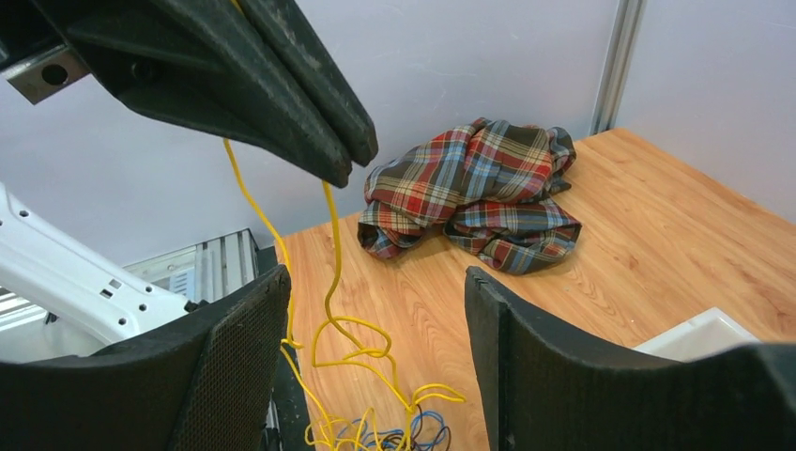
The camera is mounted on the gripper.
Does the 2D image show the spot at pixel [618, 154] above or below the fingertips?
Above

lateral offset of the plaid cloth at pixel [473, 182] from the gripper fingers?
Right 115 mm

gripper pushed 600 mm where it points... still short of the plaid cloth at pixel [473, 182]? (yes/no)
No

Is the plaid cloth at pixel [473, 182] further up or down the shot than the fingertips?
Up

